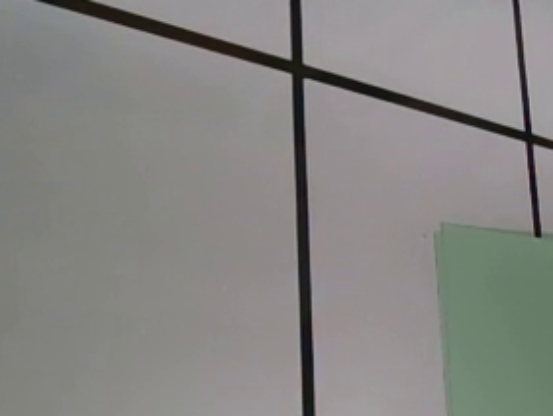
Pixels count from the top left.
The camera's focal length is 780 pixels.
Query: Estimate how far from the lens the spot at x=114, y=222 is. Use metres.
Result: ~0.178 meters
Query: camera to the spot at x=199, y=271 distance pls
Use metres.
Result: ~0.187 meters
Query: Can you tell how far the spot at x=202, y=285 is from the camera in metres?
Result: ~0.186 meters
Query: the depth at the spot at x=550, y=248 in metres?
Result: ~0.264 meters
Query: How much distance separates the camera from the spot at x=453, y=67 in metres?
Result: ~0.258 meters
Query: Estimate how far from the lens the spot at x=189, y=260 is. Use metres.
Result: ~0.186 meters
